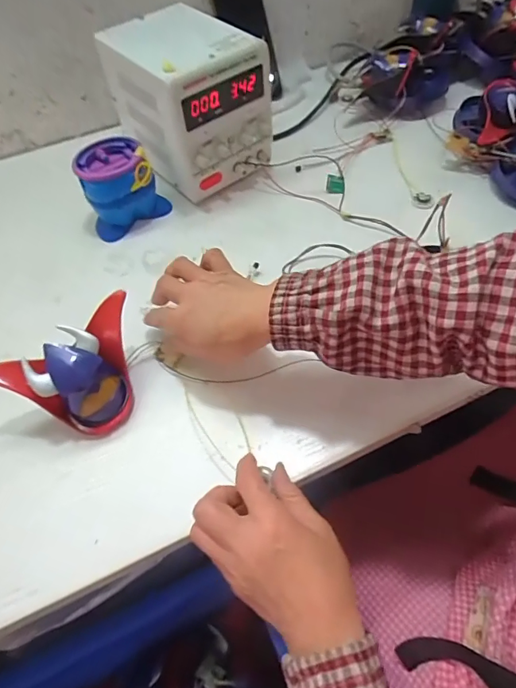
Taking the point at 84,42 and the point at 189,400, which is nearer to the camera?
the point at 189,400

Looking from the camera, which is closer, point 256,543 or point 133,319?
point 256,543

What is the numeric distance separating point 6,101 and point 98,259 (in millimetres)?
285

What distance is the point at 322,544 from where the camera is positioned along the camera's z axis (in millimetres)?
301

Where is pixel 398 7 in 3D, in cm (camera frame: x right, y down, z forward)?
(23.1, -55.2, 72.2)

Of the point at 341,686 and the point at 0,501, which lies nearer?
the point at 341,686

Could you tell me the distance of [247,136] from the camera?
1.749 feet

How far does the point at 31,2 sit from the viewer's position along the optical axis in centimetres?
52.9

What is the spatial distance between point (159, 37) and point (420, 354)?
17.51 inches

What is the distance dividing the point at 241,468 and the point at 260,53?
0.426 m

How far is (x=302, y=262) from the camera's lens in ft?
1.643

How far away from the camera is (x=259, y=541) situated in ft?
0.969

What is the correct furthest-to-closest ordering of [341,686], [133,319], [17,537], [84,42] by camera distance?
[84,42], [133,319], [17,537], [341,686]

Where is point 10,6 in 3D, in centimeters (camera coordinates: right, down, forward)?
(-29.5, -40.2, 52.5)

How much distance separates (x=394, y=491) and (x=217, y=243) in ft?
1.338

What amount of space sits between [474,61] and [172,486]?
0.725m

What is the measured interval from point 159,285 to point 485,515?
19.43 inches

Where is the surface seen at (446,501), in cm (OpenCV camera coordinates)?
(24.9, 20.7, 60.1)

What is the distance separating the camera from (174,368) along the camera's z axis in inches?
16.78

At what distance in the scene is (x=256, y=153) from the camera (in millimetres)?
557

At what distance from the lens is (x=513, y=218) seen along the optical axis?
1.733 ft

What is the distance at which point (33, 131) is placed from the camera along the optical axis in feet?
2.078

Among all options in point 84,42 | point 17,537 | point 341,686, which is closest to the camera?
point 341,686
